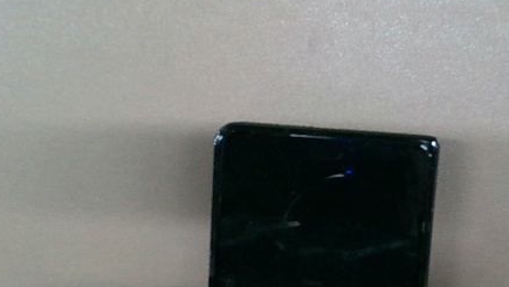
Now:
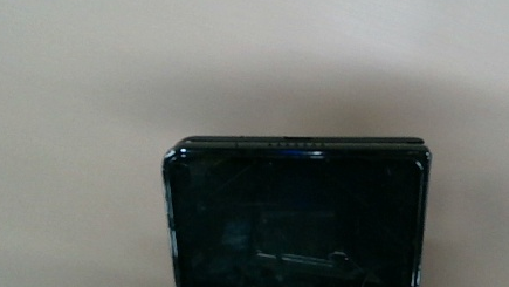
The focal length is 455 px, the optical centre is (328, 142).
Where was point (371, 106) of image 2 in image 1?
out of view
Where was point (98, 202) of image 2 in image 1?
out of view
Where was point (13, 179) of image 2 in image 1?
out of view
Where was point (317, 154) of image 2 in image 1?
moved
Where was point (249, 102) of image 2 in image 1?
out of view
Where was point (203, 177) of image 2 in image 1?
moved
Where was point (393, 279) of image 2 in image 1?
moved
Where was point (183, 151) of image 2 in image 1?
moved
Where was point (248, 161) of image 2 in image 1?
moved
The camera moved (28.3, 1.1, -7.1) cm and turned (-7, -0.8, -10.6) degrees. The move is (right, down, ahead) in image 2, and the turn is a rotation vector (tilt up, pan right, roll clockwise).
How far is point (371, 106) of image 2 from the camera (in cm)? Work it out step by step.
Same point in image 1: out of view, so can't triangulate
Depth by eye ≈ 19.2 cm
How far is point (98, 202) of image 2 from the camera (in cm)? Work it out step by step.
Same point in image 1: out of view, so can't triangulate
Depth by eye ≈ 21.5 cm
